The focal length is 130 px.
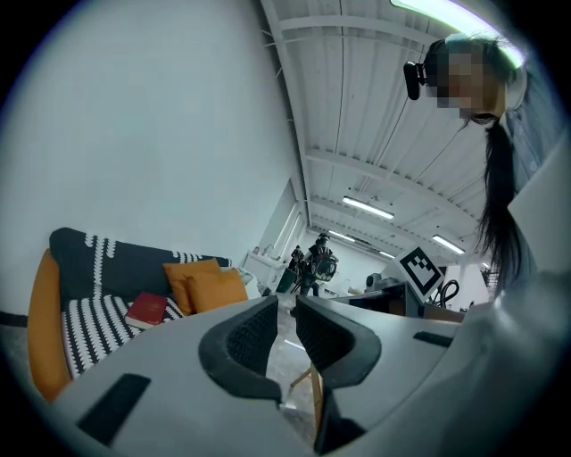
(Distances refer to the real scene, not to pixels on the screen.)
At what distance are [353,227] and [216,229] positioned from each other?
4.173m

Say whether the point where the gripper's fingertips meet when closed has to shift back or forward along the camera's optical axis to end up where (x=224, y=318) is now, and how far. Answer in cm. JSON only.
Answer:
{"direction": "back", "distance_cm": 3.9}

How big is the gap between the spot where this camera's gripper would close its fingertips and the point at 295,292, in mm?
3579

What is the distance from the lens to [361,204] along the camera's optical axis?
2440mm

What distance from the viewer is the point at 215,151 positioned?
848 mm

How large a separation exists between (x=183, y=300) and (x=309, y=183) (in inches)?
116.23

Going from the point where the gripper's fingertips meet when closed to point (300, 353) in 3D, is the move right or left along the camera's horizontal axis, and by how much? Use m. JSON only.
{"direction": "right", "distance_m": 0.179}

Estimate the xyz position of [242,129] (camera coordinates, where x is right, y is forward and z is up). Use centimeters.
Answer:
(-36.6, 98.1, 90.1)

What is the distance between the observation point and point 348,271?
4.403 meters

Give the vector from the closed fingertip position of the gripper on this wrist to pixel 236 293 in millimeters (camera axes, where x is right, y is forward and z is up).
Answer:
(-350, 788, -385)

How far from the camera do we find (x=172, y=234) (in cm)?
76.3

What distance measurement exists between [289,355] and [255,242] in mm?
1519

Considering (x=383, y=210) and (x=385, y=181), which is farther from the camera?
(x=383, y=210)

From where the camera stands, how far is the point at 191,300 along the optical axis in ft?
2.123

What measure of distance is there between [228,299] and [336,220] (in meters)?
4.187

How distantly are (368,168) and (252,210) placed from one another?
186.3cm

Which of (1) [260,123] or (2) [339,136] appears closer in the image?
(1) [260,123]

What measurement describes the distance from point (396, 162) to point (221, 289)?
2.533 meters

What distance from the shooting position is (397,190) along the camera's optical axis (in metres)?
1.956

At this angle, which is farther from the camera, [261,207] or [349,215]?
[349,215]

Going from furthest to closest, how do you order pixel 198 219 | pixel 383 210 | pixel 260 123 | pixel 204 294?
pixel 383 210, pixel 260 123, pixel 198 219, pixel 204 294

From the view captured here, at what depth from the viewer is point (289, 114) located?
152.2 centimetres

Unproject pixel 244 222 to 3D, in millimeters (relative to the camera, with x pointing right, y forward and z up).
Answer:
(-465, 1557, 119)

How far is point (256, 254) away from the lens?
6.116ft

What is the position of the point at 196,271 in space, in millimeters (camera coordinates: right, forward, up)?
(-626, 846, -280)

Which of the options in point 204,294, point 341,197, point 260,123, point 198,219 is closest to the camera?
point 204,294

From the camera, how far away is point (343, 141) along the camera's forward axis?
168.6cm
